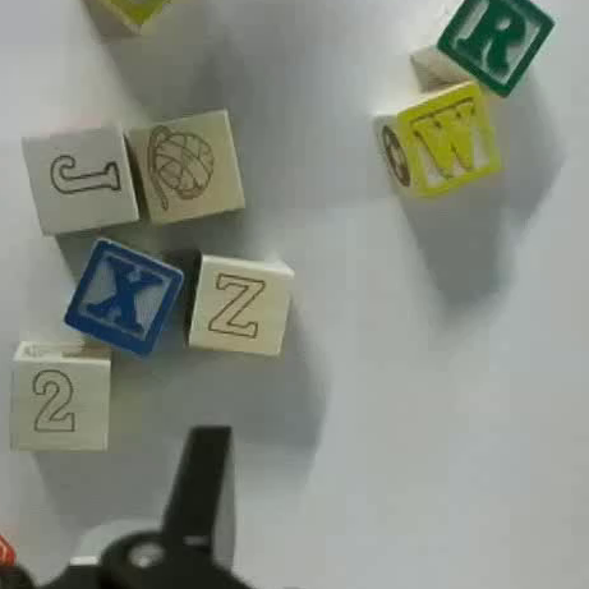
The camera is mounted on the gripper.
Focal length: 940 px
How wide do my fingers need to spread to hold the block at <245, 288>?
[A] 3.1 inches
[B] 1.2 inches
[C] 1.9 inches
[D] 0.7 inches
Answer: B
